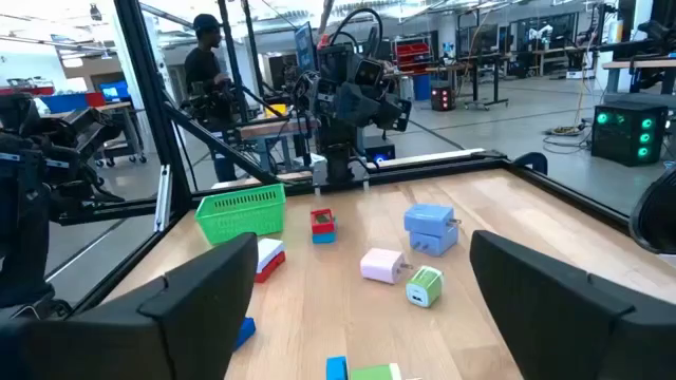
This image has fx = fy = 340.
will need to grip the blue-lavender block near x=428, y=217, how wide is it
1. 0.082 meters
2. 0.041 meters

2

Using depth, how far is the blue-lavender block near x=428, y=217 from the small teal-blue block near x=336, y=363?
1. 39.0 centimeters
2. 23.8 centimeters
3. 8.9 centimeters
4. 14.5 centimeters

2

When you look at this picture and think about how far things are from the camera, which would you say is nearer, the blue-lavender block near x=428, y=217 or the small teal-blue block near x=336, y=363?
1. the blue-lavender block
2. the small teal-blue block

2

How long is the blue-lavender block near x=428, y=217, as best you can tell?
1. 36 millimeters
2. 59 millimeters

2

